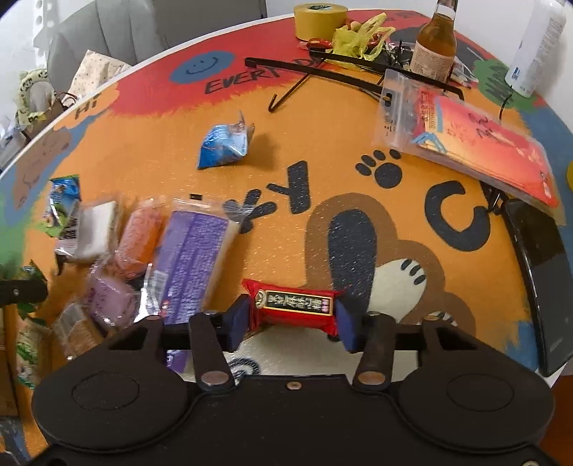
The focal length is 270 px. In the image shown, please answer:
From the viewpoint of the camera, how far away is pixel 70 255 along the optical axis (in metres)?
0.168

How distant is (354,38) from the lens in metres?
0.259

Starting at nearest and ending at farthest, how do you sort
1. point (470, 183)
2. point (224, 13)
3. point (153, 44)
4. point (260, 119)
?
point (470, 183) → point (260, 119) → point (153, 44) → point (224, 13)

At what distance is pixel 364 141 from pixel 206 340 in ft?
0.705

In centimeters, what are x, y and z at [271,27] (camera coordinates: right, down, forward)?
(-3.9, -36.8, 36.0)

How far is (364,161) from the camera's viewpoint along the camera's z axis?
0.219 meters

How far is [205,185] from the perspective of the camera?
21.8 cm

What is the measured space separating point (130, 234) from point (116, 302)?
0.053m

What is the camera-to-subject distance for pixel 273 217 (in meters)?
0.201

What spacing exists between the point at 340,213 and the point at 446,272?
9.4 cm

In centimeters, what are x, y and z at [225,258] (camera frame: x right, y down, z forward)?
(-5.0, 1.5, 19.0)

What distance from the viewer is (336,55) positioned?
0.274 meters

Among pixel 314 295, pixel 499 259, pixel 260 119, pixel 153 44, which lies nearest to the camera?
pixel 314 295

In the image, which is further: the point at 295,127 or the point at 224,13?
the point at 224,13

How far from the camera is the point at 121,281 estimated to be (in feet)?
0.536

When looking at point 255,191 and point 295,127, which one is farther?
point 295,127

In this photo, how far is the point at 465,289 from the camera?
0.555 ft

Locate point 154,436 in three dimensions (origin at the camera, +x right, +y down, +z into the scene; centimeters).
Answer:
(-2.6, 3.7, 3.5)

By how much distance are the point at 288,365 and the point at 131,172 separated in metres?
0.233

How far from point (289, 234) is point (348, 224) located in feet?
0.143

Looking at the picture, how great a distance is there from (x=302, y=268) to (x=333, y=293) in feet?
0.118

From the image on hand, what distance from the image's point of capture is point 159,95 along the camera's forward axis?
0.945ft

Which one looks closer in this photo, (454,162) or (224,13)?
(454,162)
